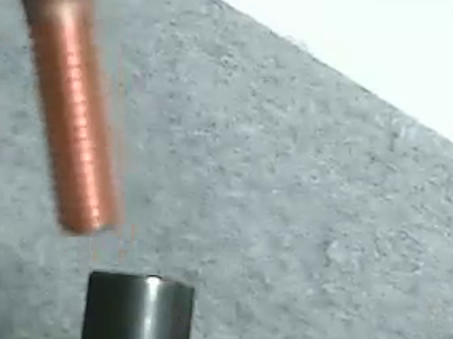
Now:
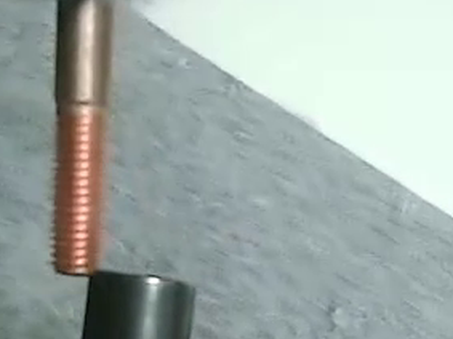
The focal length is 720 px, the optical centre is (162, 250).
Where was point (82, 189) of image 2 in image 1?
moved
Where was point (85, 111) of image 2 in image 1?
moved
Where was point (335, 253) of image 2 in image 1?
[329, 184]
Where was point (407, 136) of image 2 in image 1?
[405, 55]
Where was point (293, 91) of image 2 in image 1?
[281, 10]
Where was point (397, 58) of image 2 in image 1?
out of view
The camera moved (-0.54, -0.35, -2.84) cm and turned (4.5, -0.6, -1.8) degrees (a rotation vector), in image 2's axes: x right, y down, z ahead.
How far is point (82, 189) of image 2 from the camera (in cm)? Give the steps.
Same point in image 1: it moved, so can't triangulate
Estimated depth ≈ 12.6 cm
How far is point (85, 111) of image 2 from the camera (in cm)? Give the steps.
Same point in image 1: it moved, so can't triangulate
Estimated depth ≈ 12.5 cm
